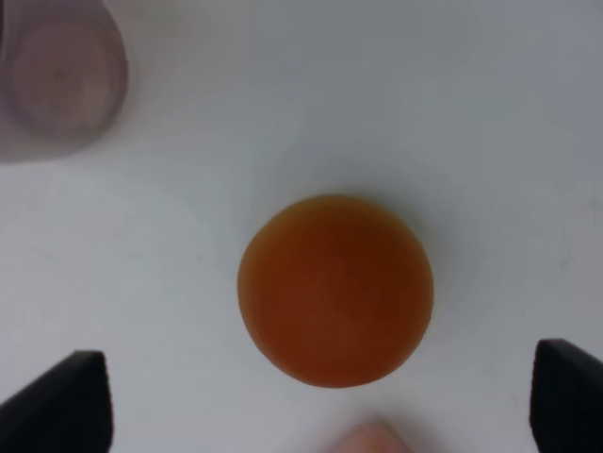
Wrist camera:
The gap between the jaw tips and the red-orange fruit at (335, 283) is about 7 cm.
